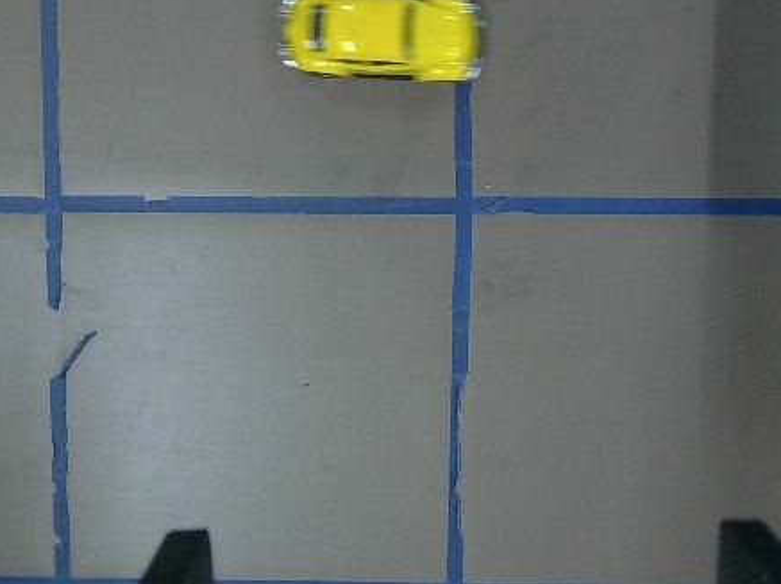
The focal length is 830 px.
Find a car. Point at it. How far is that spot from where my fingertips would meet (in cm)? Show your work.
Where the fingertips would meet: pixel (461, 547), depth ≈ 16.0 cm
Car: pixel (381, 36), depth ≈ 46.3 cm
Forward = object depth - fingertip depth = 46.3 - 16.0 = 30.3 cm
Right of the fingertips ≈ -2.4 cm
Down from the fingertips ≈ -17.3 cm
Straight-line distance = √(forward² + right² + down²) = √(30.3² + (-2.4)² + (-17.3)²) = 35.0 cm
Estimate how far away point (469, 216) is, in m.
0.497
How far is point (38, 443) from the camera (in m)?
0.513
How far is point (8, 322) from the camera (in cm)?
50.6
